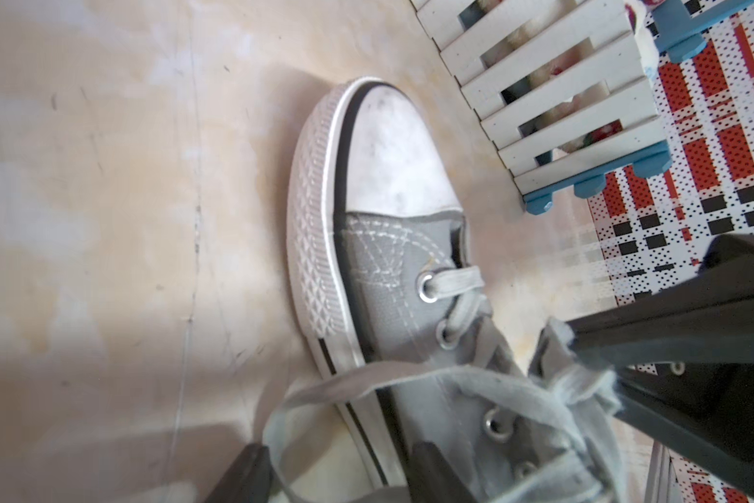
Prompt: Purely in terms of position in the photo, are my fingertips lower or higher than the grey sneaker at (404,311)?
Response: lower

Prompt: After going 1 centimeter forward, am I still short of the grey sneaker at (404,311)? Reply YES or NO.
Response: YES

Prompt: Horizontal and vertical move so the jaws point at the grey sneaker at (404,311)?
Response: 2.1 centimeters to the right and 3.3 centimeters up

